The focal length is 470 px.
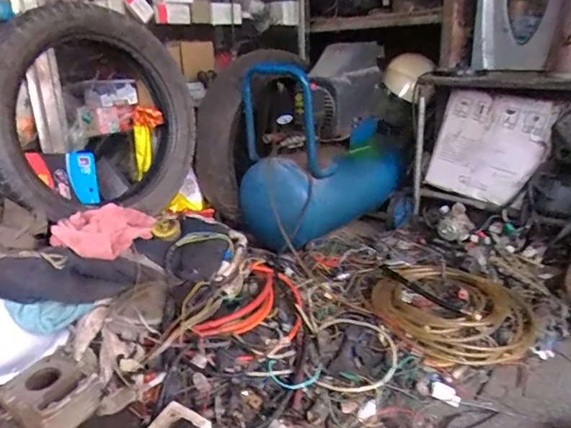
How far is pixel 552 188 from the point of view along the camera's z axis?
122.9cm

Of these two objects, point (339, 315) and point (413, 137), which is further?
point (413, 137)

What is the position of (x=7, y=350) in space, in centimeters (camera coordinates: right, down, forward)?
(-53.1, 26.1, 89.7)

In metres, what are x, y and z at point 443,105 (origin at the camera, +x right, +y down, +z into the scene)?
(0.479, -0.330, 1.428)

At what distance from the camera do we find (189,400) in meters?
0.844

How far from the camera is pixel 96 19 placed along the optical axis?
1.177 meters

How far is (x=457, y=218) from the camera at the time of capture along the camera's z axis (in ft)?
4.613

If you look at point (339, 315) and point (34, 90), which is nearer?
point (339, 315)

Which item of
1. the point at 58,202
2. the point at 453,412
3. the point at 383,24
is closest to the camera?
the point at 453,412

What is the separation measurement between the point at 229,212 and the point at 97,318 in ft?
1.905

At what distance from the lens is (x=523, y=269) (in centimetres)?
122.5

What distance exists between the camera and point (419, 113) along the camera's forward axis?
5.007 ft

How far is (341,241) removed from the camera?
4.597ft

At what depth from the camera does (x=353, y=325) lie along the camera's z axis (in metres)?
0.991

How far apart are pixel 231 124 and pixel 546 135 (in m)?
0.880

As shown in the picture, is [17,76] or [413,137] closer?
[17,76]

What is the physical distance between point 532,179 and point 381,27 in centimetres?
99.9

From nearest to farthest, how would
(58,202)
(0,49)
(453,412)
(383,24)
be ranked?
(453,412), (0,49), (58,202), (383,24)

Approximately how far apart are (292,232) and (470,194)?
570mm

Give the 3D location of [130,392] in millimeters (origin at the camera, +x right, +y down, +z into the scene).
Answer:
(-282, 325, 855)

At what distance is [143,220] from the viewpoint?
117.2 cm

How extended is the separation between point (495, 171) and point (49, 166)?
1.236 metres

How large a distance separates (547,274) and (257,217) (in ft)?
2.632
